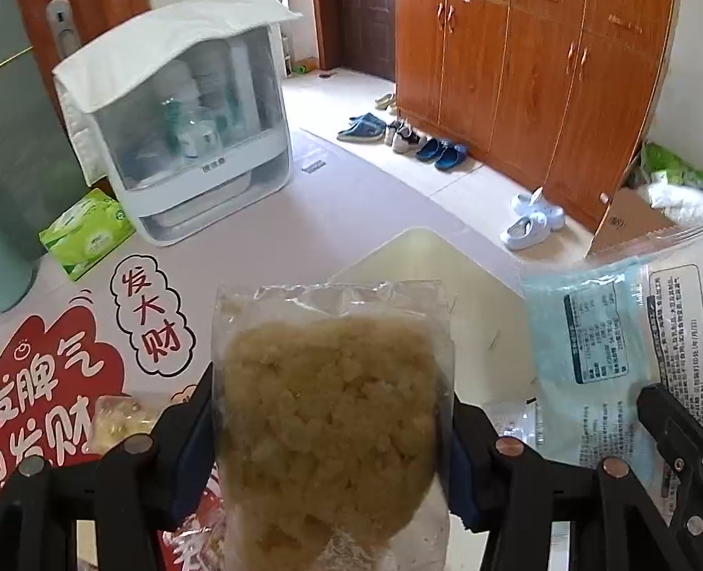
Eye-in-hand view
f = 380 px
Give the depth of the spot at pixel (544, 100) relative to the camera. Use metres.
It's about 1.321 m away.
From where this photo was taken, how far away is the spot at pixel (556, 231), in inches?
It's about 58.5 in away.
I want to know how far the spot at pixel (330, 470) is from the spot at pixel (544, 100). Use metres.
Straight line: 1.692 m.
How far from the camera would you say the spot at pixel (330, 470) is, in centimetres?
About 8.1 cm from the camera.
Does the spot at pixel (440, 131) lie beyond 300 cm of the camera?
no
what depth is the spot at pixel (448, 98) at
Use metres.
The spot at pixel (448, 98) sits about 1.714 m away.
